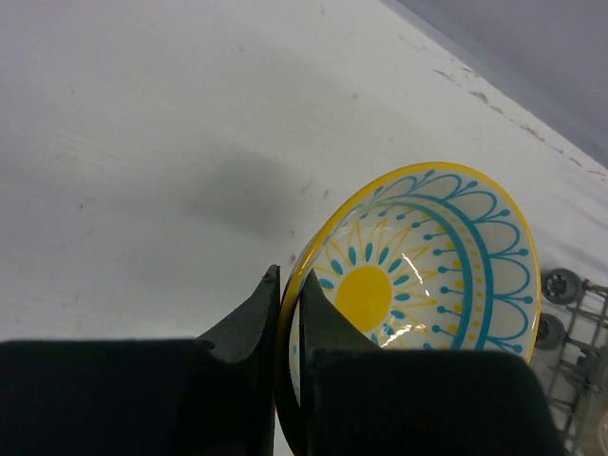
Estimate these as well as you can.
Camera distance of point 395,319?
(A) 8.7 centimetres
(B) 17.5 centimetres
(B) 17.5 centimetres
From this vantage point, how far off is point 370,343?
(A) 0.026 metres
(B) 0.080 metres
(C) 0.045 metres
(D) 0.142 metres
(B) 0.080 metres
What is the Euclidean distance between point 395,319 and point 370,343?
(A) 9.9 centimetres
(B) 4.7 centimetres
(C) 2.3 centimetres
(A) 9.9 centimetres
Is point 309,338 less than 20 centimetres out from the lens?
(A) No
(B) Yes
(B) Yes
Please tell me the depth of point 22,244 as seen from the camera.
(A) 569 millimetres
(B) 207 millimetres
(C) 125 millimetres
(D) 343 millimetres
(B) 207 millimetres
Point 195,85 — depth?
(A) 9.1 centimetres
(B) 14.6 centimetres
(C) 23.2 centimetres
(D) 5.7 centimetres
(C) 23.2 centimetres
